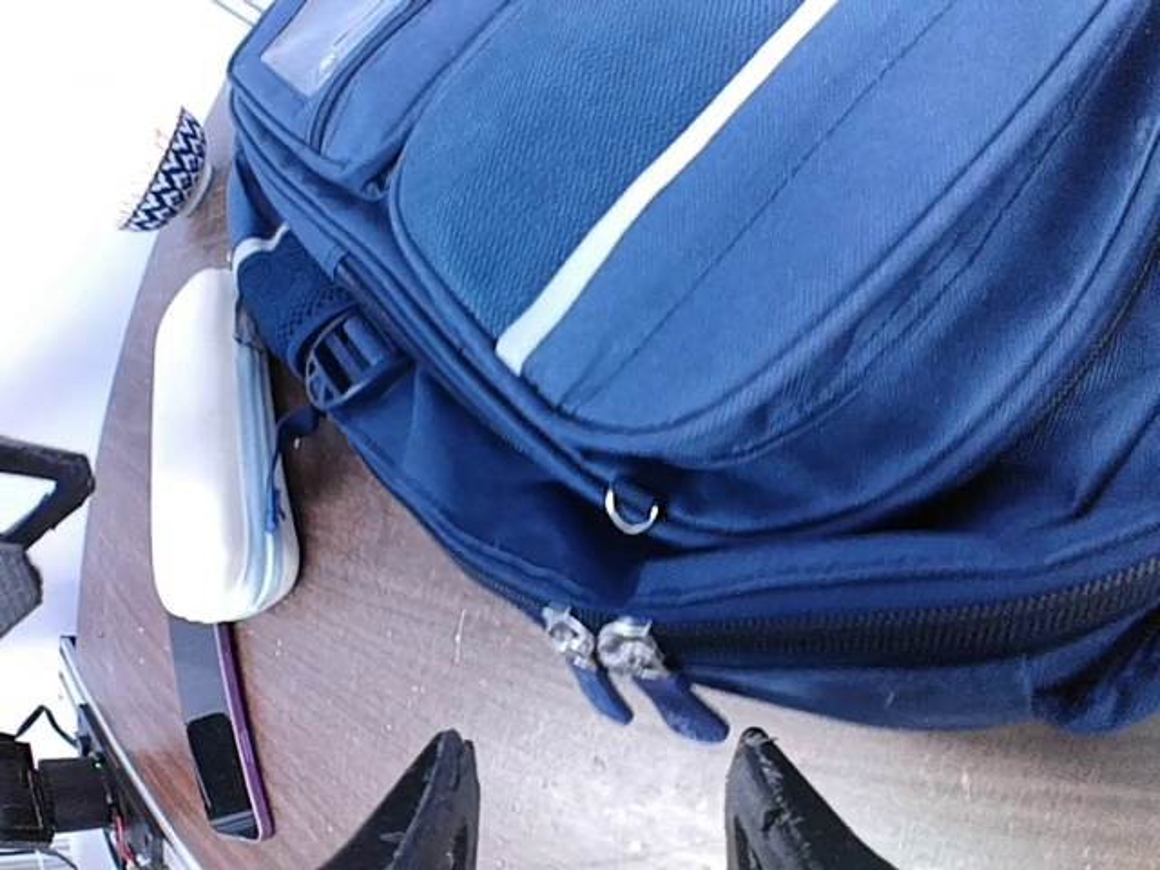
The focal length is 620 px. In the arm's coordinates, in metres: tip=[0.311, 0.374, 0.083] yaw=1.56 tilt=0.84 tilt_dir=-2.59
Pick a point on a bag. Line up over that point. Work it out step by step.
Bag: at (734, 318)
Spot straight below the gripper: (730, 696)
Error right in the image ≈ 0.024 m
Error up in the image ≈ 0.075 m
Image right, in the arm's axes = (cos(yaw), sin(yaw)) = (cos(1.56), sin(1.56)) = (0.011, 1.000)
Image up, in the arm's axes = (-sin(yaw), cos(yaw)) = (-1.000, 0.011)
Move = error right × image right + error up × image up = 0.024 × (0.011, 1.000) + 0.075 × (-1.000, 0.011) = (-0.075, 0.025) m
New position = tip + move = (0.311, 0.374) + (-0.075, 0.025) = (0.236, 0.399) m
Distance to move = √((-0.075)² + 0.025²) = 0.079 m
Lined up to begin with (within 0.02 m)? 0.079 ≥ 0.02, so no
